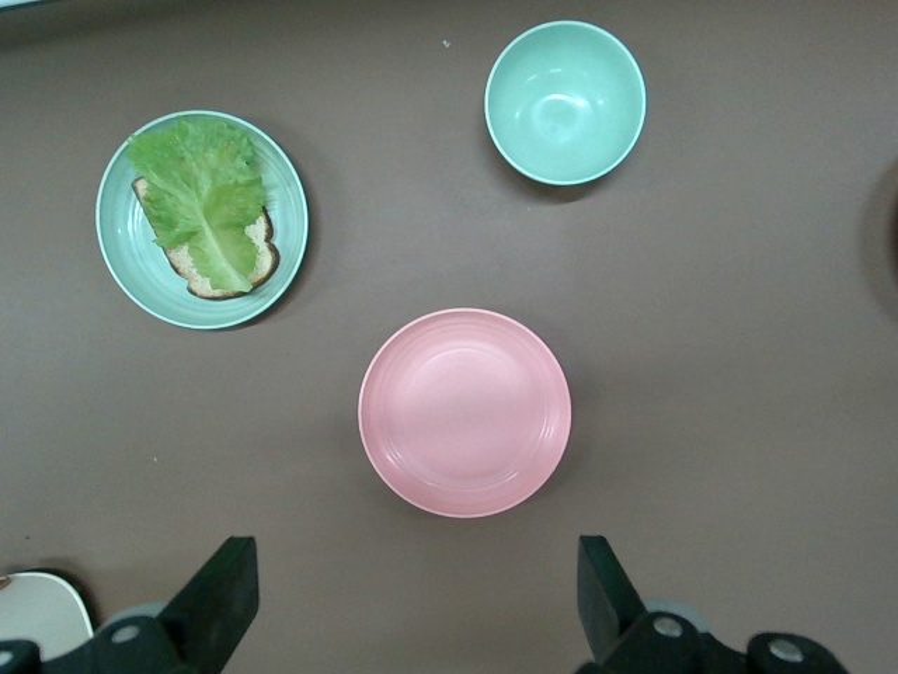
Q1. need to line the fingers up with the pink plate at column 466, row 412, which way, left or right?
A1. right

Q2. 300 millimetres forward along the gripper axis — would that still leave it short of the pink plate at column 466, row 412?
A2. yep

